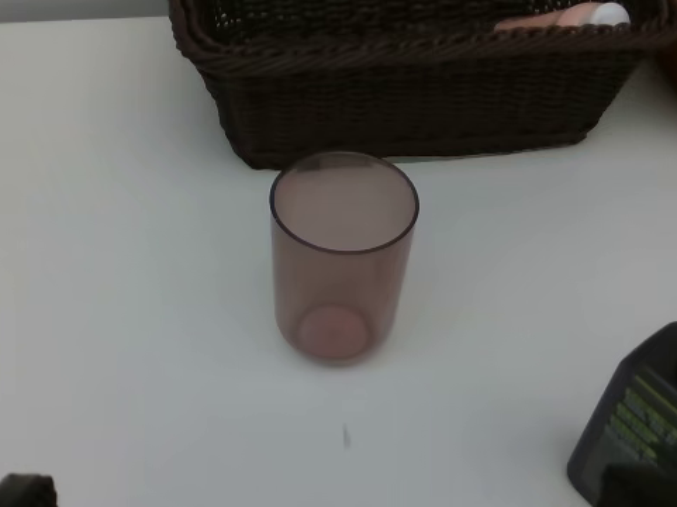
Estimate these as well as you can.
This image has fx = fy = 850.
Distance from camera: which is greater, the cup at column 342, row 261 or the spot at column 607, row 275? The spot at column 607, row 275 is further away.
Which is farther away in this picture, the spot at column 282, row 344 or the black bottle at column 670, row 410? Probably the spot at column 282, row 344.
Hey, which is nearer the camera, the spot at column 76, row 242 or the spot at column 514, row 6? That's the spot at column 76, row 242.
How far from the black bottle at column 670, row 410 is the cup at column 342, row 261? Approximately 14.5 cm.
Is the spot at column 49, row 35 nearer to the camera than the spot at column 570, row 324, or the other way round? The spot at column 570, row 324 sits closer.
